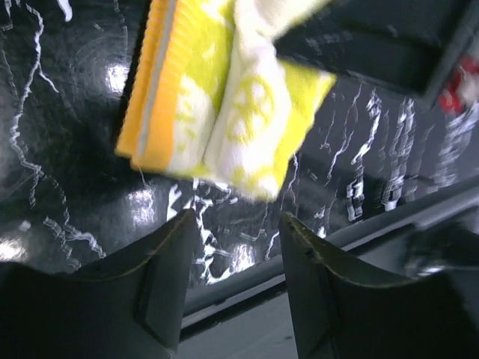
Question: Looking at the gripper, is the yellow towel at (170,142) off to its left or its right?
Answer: left

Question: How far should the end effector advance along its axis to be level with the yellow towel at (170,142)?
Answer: about 2.6 cm

